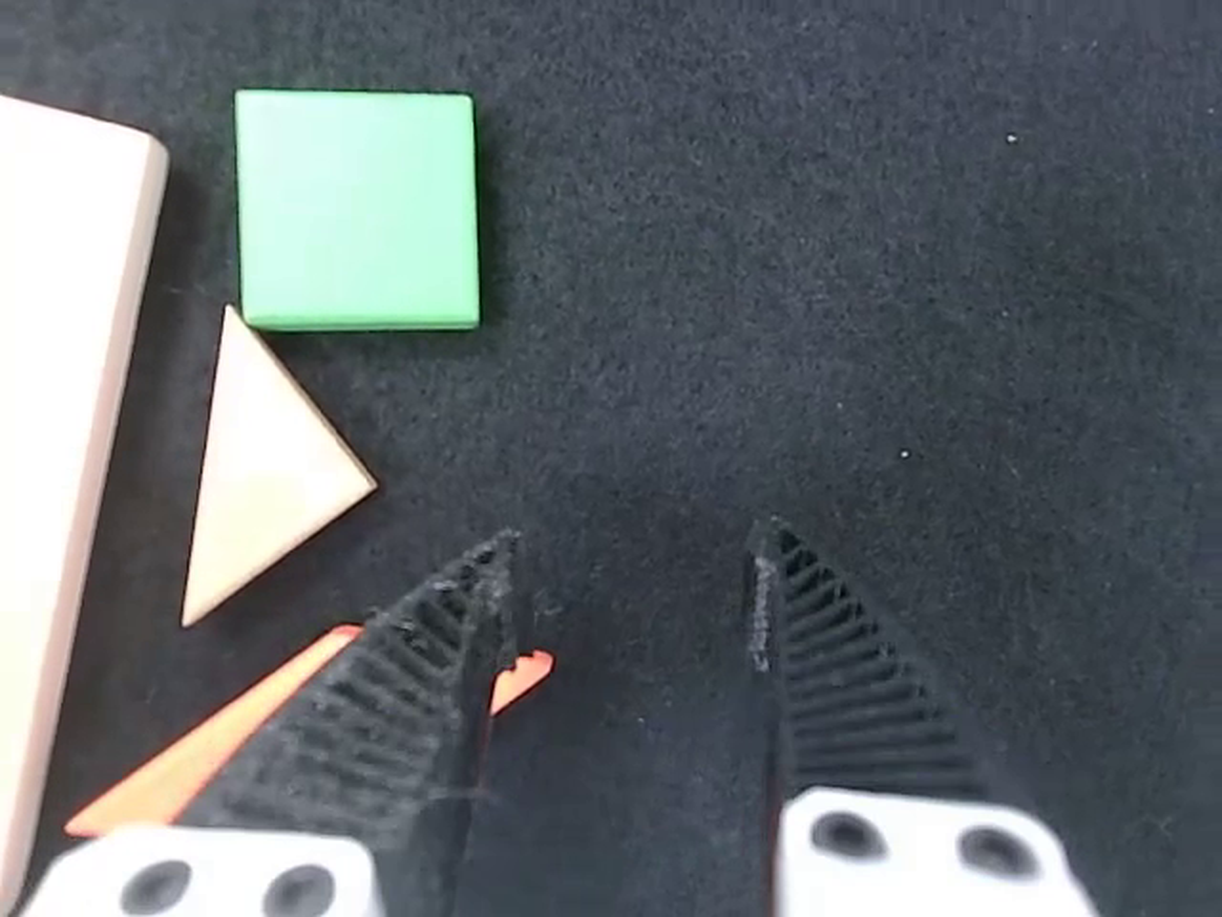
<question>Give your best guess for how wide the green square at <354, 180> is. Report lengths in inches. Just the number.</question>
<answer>1.4</answer>
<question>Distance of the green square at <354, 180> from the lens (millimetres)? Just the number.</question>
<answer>135</answer>
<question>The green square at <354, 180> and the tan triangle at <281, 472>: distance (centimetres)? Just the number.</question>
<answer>4.7</answer>
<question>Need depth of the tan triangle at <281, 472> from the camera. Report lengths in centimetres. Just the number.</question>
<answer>13.4</answer>
